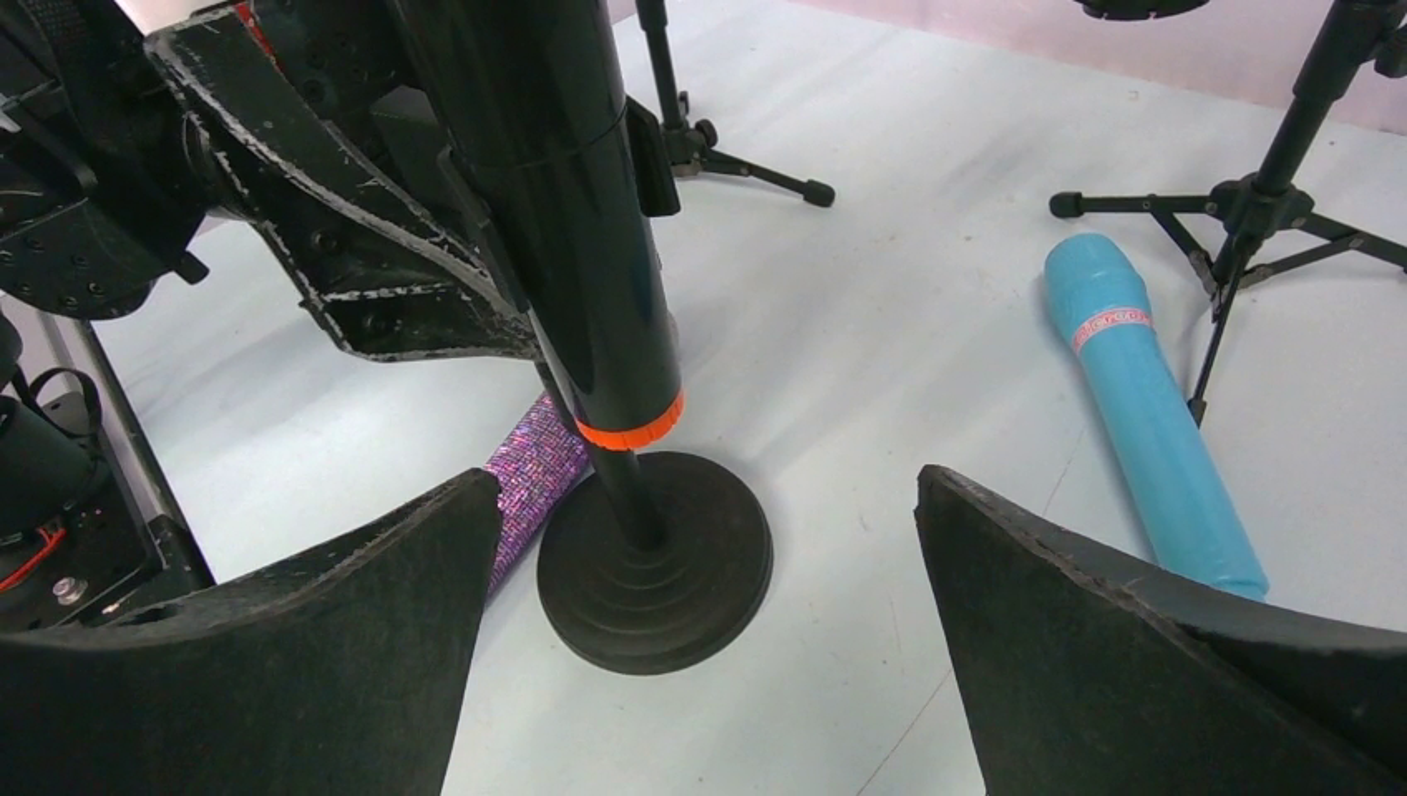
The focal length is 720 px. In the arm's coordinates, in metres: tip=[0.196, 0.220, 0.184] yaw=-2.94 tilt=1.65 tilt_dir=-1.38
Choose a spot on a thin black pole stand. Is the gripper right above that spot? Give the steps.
Thin black pole stand: pixel (1258, 203)
Spot straight below the gripper: (785, 754)
Gap right in the image ≈ 0.251 m
Gap up in the image ≈ 0.213 m
Image right, in the arm's axes = (cos(yaw), sin(yaw)) = (cos(-2.94), sin(-2.94)) = (-0.980, -0.200)
Image up, in the arm's axes = (-sin(yaw), cos(yaw)) = (0.200, -0.980)
Move = gap right · image right + gap up · image up = 0.251 · (-0.980, -0.200) + 0.213 · (0.200, -0.980) = (-0.203, -0.259) m
Target = tip + move = (0.196, 0.220) + (-0.203, -0.259) = (-0.007, -0.039) m
Length of the move = √((-0.203)² + (-0.259)²) = 0.329 m
Lined up (within 0.02 m)? 0.329 ≥ 0.02, so no
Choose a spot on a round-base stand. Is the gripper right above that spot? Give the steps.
Round-base stand: pixel (647, 609)
Spot straight below the gripper: (785, 754)
Gap right in the image ≈ -0.054 m
Gap up in the image ≈ 0.057 m
Image right, in the arm's axes = (cos(yaw), sin(yaw)) = (cos(-2.94), sin(-2.94)) = (-0.980, -0.200)
Image up, in the arm's axes = (-sin(yaw), cos(yaw)) = (0.200, -0.980)
Move = gap right · image right + gap up · image up = -0.054 · (-0.980, -0.200) + 0.057 · (0.200, -0.980) = (0.064, -0.045) m
Target = tip + move = (0.196, 0.220) + (0.064, -0.045) = (0.260, 0.175) m
Length of the move = √(0.064² + (-0.045)²) = 0.078 m
Lined up (within 0.02 m)? 0.078 ≥ 0.02, so no
